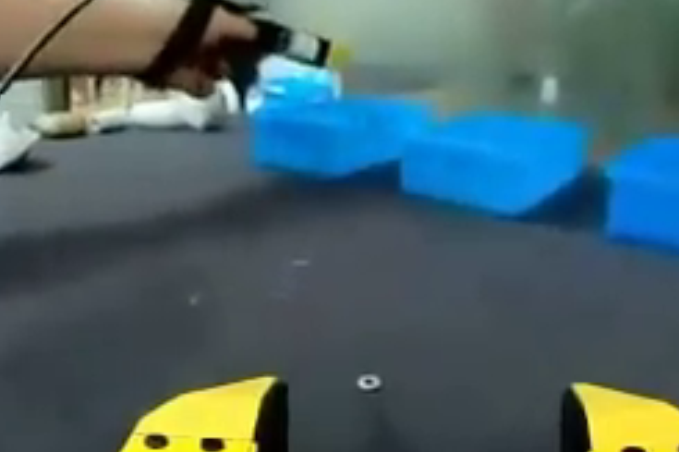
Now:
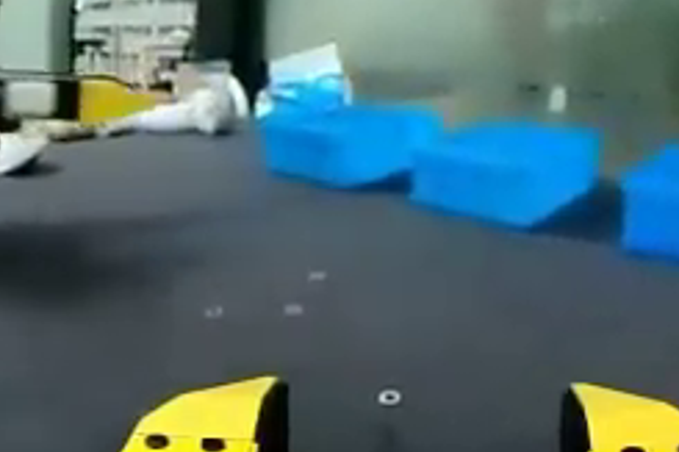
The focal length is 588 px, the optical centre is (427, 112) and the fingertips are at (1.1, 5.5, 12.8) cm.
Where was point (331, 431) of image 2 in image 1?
[327, 427]
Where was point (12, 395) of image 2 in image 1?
[9, 394]
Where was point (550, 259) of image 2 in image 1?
[536, 248]
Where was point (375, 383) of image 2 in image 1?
[357, 370]
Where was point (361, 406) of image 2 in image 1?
[345, 393]
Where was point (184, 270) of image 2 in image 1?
[177, 267]
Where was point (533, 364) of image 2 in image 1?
[521, 355]
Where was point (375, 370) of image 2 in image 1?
[364, 361]
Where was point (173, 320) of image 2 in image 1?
[167, 318]
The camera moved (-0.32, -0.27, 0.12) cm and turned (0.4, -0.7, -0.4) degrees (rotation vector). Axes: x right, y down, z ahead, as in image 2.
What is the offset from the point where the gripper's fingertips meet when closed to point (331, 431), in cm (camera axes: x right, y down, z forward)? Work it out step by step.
Match in image 1: (327, 427)
Lens distortion: too large to triangulate
Depth by eye ≈ 19.1 cm
Right of the camera ≈ -3.5 cm
Down from the camera ≈ 11.7 cm
Offset = (right, down, depth) - fingertips = (-3.5, 11.7, 19.1) - (1.1, 5.5, 12.8) = (-4.6, 6.2, 6.3) cm
Between the fingers? no
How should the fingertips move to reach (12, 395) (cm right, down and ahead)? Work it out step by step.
Match in image 1: (9, 394)
Lens distortion: too large to triangulate
Depth by eye ≈ 17.2 cm
Right of the camera ≈ -16.7 cm
Down from the camera ≈ 11.4 cm
Offset = (right, down, depth) - fingertips = (-16.7, 11.4, 17.2) - (1.1, 5.5, 12.8) = (-17.8, 5.9, 4.4) cm
Between the fingers? no
